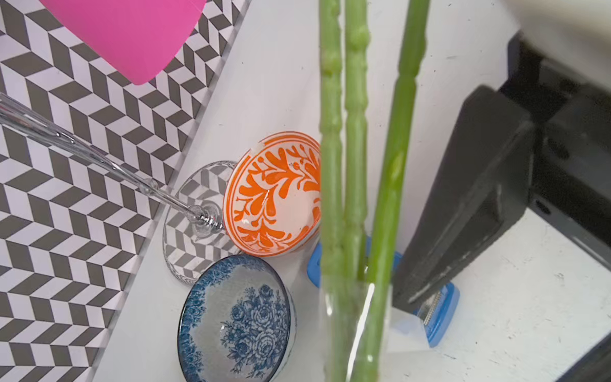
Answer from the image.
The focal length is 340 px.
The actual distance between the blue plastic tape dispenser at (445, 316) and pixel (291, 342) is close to 13 centimeters.
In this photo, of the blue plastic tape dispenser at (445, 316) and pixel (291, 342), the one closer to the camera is the blue plastic tape dispenser at (445, 316).
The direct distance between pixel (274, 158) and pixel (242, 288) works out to 13 centimeters.
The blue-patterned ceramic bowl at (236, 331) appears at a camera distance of 33 centimeters.
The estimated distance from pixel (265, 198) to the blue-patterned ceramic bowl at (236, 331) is 13 centimeters.
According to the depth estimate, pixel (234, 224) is 34 centimeters from the camera.
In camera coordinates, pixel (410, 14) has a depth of 8 centimeters.
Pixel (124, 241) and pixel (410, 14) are 49 centimeters apart.
